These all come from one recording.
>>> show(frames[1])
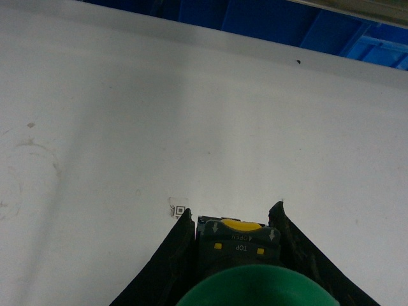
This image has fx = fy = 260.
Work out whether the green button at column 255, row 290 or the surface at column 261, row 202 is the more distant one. The surface at column 261, row 202 is further.
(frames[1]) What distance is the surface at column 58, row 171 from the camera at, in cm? Maybe 21.8 cm.
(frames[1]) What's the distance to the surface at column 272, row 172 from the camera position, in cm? The camera is 24.9 cm from the surface at column 272, row 172.
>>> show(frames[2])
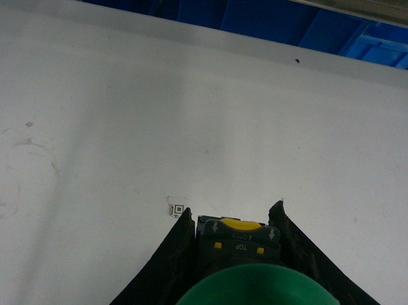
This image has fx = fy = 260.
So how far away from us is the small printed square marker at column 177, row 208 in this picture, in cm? It's about 22.0 cm away.
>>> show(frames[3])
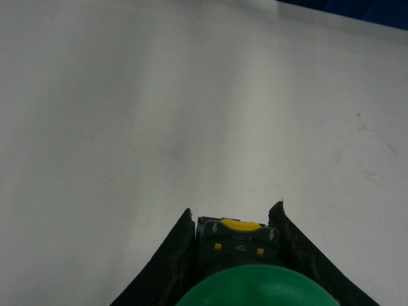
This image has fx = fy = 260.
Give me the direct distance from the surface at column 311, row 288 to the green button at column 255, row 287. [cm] Roughly 1.5 cm.
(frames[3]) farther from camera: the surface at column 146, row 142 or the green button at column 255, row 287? The more distant is the surface at column 146, row 142.
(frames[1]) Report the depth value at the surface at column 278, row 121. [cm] 27.5 cm.
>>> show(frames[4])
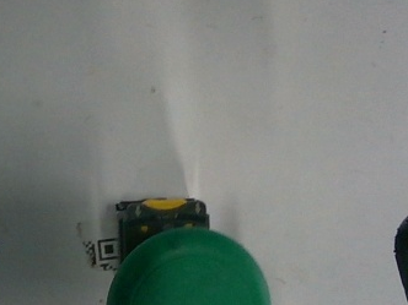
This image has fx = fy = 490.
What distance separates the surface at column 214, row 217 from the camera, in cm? It's roughly 18.9 cm from the lens.
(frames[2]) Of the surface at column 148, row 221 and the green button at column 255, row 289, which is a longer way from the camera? The surface at column 148, row 221 sits farther back.
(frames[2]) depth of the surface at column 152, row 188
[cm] That's 22.3 cm.
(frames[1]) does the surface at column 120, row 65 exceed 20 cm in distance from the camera Yes.
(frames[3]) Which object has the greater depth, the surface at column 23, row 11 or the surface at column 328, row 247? The surface at column 23, row 11 is deeper.
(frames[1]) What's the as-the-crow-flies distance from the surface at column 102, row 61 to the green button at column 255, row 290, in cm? About 27.9 cm, straight-line.
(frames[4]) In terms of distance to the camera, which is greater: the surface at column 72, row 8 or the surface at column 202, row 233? The surface at column 72, row 8 is further away.
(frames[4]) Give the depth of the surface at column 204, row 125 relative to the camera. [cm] It's roughly 18.8 cm from the lens.
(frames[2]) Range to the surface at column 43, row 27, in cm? Approximately 27.7 cm.
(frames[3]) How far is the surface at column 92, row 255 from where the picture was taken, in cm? Around 19.2 cm.
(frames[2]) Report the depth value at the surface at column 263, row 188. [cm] Looks like 24.1 cm.
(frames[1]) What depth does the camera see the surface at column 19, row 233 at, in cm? Close to 19.5 cm.
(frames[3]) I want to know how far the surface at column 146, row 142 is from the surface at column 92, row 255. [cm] About 10.1 cm apart.
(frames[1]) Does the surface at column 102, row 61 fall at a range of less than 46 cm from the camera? Yes.
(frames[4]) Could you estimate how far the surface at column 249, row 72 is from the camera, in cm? Depth: 19.2 cm.
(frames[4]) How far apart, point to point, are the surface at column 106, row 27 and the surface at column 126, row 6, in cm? 1.1 cm
